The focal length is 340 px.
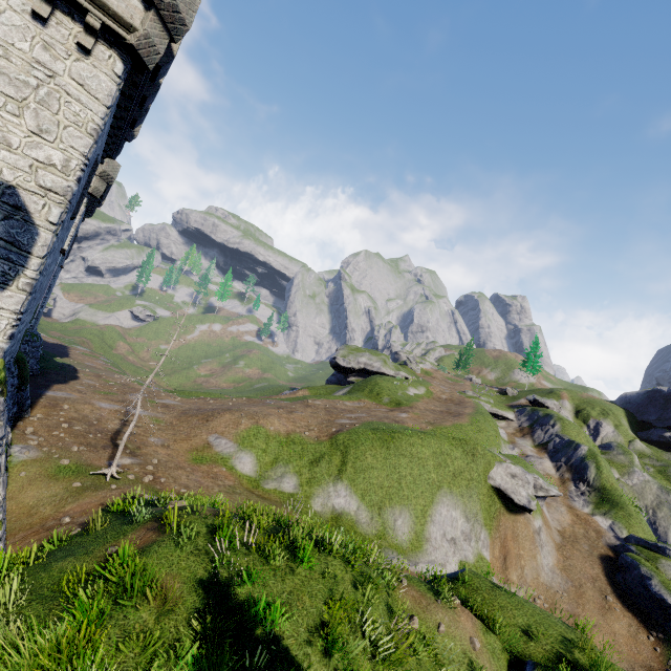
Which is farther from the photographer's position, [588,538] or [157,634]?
[588,538]

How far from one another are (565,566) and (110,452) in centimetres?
2862

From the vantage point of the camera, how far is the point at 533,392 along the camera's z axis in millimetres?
57750

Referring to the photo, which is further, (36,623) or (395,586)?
(395,586)

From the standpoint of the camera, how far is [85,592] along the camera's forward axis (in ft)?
23.8

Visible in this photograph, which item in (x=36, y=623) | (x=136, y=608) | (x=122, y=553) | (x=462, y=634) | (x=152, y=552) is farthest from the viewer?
(x=462, y=634)

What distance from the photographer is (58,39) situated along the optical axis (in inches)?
364

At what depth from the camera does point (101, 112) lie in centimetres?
1008

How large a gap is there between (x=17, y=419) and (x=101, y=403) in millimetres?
6619

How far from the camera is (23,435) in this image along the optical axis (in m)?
15.1

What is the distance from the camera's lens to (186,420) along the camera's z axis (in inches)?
947

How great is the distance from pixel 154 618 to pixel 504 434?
41.0m

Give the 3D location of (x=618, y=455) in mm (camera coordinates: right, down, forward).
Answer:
(34582, 14693, 41062)

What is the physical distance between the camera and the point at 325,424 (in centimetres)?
2759

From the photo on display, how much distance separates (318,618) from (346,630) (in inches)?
31.1

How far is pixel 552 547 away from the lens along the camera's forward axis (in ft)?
74.8

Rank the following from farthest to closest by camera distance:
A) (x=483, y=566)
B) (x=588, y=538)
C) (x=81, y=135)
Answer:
(x=588, y=538) > (x=483, y=566) > (x=81, y=135)

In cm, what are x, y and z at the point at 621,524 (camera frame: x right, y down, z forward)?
(2202, 1459, 2586)

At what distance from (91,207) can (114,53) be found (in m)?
23.7

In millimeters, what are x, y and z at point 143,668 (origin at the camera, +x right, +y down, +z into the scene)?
(-3463, 5992, 6039)

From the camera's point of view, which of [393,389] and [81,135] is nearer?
[81,135]

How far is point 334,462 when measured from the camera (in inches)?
903

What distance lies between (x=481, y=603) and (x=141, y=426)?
2053 cm
